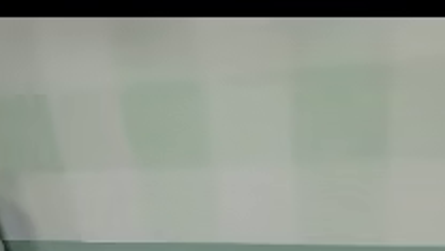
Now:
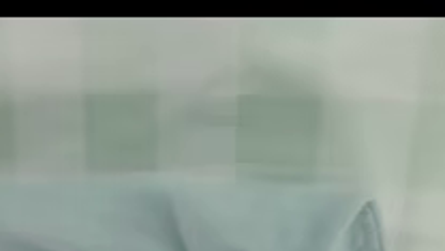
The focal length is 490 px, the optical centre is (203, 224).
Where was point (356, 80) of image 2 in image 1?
out of view
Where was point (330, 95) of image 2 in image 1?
out of view
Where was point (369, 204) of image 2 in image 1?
out of view
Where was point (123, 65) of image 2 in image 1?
out of view
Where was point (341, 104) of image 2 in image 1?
out of view
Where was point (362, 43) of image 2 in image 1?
out of view
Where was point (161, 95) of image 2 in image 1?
out of view
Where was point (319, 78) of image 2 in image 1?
out of view
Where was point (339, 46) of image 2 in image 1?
out of view
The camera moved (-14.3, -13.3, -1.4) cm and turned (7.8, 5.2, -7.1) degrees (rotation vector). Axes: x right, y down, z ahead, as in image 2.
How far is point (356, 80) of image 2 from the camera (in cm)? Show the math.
Match in image 1: out of view, so can't triangulate
Estimated depth ~ 21.5 cm
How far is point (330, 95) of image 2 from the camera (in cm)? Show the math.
Match in image 1: out of view, so can't triangulate
Estimated depth ~ 21.9 cm
